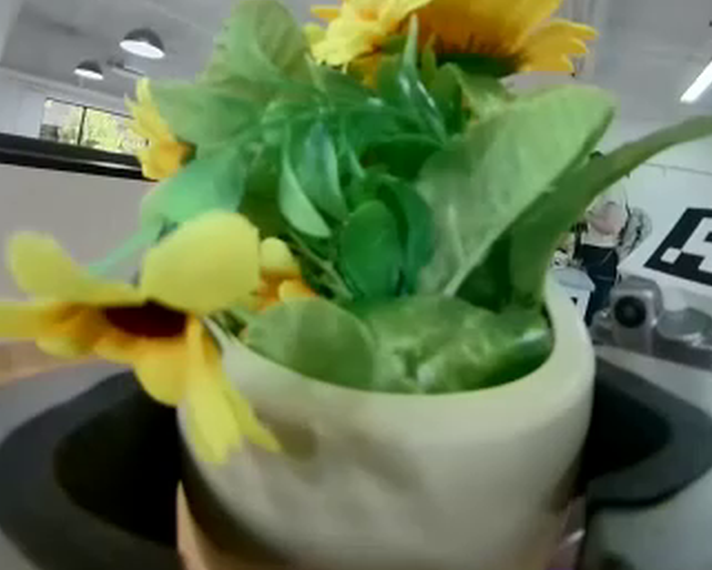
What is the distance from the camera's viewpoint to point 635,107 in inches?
141.43

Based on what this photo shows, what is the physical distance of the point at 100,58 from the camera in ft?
13.021

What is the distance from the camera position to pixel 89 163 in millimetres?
373

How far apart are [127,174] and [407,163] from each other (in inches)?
19.56

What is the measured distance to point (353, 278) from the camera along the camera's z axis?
0.089m

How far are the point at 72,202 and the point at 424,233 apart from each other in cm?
49.6

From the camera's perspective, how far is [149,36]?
2.605 meters

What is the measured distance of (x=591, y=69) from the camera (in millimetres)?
3506

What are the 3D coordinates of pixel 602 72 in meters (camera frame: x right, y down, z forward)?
(3.642, -2.891, 3.444)

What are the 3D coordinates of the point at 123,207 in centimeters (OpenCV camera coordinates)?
(-34.5, -9.6, 43.1)

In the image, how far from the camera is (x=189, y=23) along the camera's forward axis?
3.847 meters

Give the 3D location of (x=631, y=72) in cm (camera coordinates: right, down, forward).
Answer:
(386.5, -270.2, 310.6)

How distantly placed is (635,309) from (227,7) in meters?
5.490

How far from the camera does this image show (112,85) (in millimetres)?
4398

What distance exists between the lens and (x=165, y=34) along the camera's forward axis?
4.096 metres
